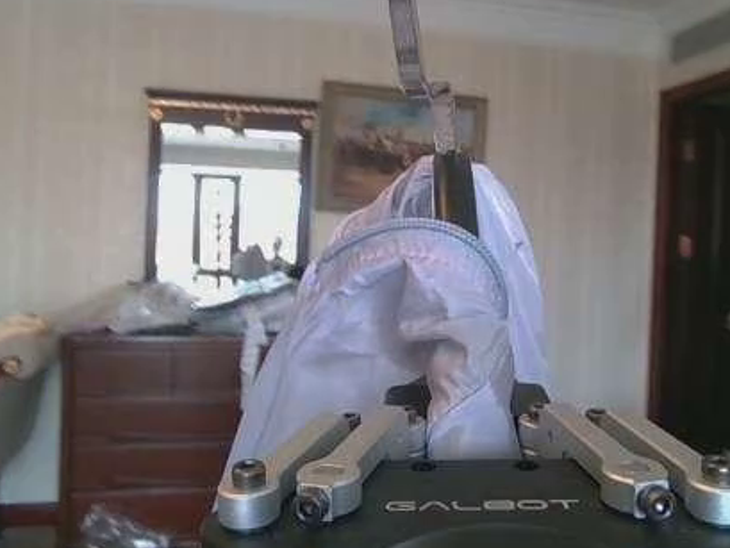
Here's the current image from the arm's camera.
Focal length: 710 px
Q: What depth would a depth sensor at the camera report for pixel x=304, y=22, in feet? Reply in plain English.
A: The estimated depth of pixel x=304, y=22 from the camera is 10.8 ft.
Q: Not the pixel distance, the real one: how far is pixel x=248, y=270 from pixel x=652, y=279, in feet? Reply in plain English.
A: The straight-line distance between pixel x=248, y=270 and pixel x=652, y=279 is 6.8 ft.
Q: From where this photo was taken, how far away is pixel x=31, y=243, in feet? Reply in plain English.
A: Pixel x=31, y=243 appears at a camera distance of 10.4 ft.
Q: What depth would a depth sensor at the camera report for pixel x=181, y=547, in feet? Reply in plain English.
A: Looking through the camera, pixel x=181, y=547 is about 9.2 ft away.
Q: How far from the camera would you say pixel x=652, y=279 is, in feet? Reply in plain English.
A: The estimated depth of pixel x=652, y=279 from the camera is 11.9 ft.
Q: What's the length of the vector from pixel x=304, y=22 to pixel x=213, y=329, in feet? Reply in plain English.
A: The distance separating pixel x=304, y=22 and pixel x=213, y=329 is roughly 4.9 ft.
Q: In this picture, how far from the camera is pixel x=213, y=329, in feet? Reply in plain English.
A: Pixel x=213, y=329 lies at roughly 9.5 ft from the camera.
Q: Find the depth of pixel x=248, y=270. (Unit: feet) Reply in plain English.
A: From the viewpoint of this photo, pixel x=248, y=270 is 10.6 ft away.
